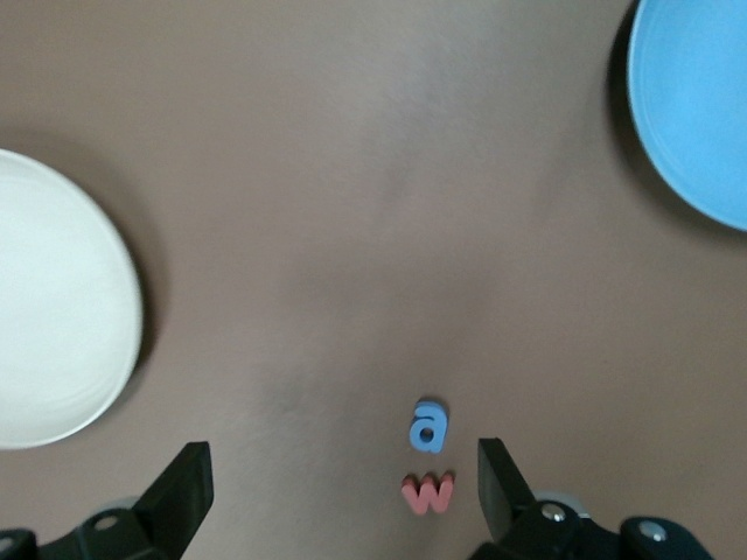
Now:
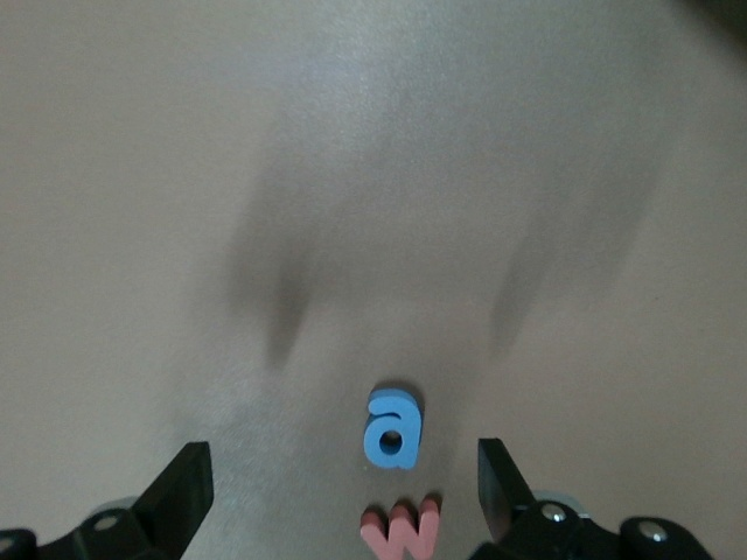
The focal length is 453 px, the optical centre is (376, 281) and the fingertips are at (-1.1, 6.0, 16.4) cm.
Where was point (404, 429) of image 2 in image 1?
[436, 427]
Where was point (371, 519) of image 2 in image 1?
[409, 482]
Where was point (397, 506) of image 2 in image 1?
[426, 476]
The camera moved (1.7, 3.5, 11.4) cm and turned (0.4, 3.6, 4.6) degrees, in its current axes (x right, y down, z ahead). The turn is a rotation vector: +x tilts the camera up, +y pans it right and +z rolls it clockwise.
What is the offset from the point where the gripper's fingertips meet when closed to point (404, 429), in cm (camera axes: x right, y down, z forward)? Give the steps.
Same point in image 1: (436, 427)
Lens distortion: small
Without the rotation = (436, 427) rotated by (-0.4, -3.6, -4.6) degrees = (419, 425)
Shift in x = 419 − 404 = 15 px
Pixels from centre = 419 − 376 = 43 px
Depth = (focal length × move right − pixels from centre × move ahead) / shift = (453 × 1.7 − 43 × 11.4) / 15 = (770.1 − 490.2) / 15 = 279.9 / 15 = 18.7 cm
Right of the camera = (x − centre x) × depth / focal length = (404 − 376) × 18.7 / 453 = 1.2 cm
Down from the camera = (y − centre y) × depth / focal length = (429 − 281) × 18.7 / 453 = 6.1 cm
From the fingertips = (right, down, depth) − fingertips = (1.2, 6.1, 18.7) − (-1.1, 6.0, 16.4) = (2.3, 0.1, 2.3) cm
Between the fingers? no
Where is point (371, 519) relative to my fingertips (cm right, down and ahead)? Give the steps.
Same point in image 1: (409, 482)
Lens distortion: small
Without the rotation = (409, 482) rotated by (-0.4, -3.6, -4.6) degrees = (397, 483)
Shift in y = 483 − 519 = -36 px
Pixels from centre = 483 − 281 = 202 px
Depth = (focal length × move down − pixels from centre × move ahead) / shift = (453 × 3.5 − 202 × 11.4) / (-36) = (1585.5 − 2302.8) / (-36) = -717.3 / (-36) = 19.9 cm
Right of the camera = (x − centre x) × depth / focal length = (371 − 376) × 19.9 / 453 = -0.2 cm
Down from the camera = (y − centre y) × depth / focal length = (519 − 281) × 19.9 / 453 = 10.5 cm
From the fingertips = (right, down, depth) − fingertips = (-0.2, 10.5, 19.9) − (-1.1, 6.0, 16.4) = (0.9, 4.5, 3.5) cm
Between the fingers? no
